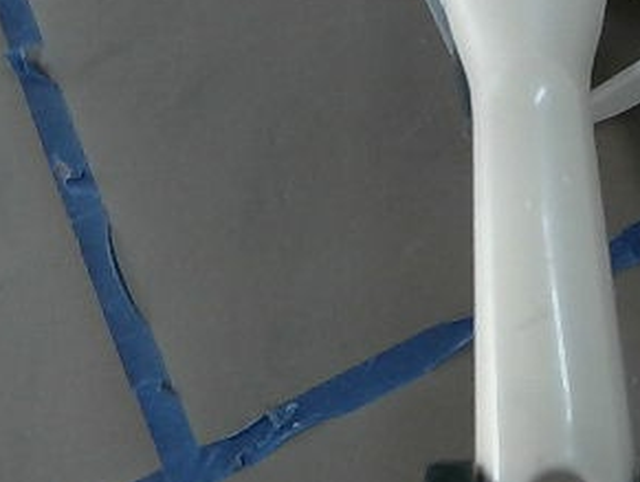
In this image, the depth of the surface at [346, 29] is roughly 28.7 cm.
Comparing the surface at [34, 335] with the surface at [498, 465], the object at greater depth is the surface at [34, 335].
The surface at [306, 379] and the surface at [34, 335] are 7.6 cm apart.
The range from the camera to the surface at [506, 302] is 16.2 cm.
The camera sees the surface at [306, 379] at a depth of 26.7 cm.
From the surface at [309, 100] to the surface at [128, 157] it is 5.3 cm.
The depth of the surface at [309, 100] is 28.5 cm.
